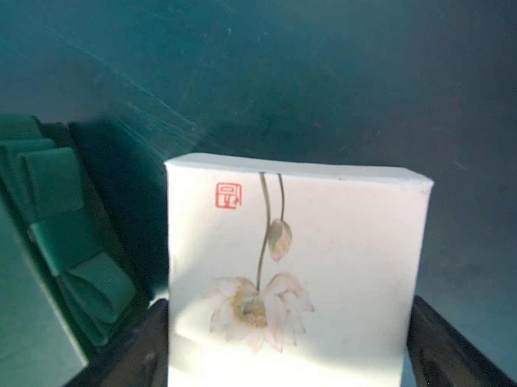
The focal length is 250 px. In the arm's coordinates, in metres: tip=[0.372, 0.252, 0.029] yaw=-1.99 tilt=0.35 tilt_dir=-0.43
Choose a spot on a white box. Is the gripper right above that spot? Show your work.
White box: pixel (300, 344)
Where the gripper would land: (294, 323)
Gap right in the image ≈ 0.001 m
Gap up in the image ≈ 0.002 m
Image right, in the arm's axes = (cos(yaw), sin(yaw)) = (cos(-1.99), sin(-1.99)) = (-0.407, -0.913)
Image up, in the arm's axes = (-sin(yaw), cos(yaw)) = (0.913, -0.407)
Move = gap right × image right + gap up × image up = 0.001 × (-0.407, -0.913) + 0.002 × (0.913, -0.407) = (0.001, -0.002) m
New position = tip + move = (0.372, 0.252) + (0.001, -0.002) = (0.373, 0.250) m
Length of the move = √(0.001² + (-0.002)²) = 0.002 m
Lined up (within 0.02 m)? 0.002 < 0.02, so yes
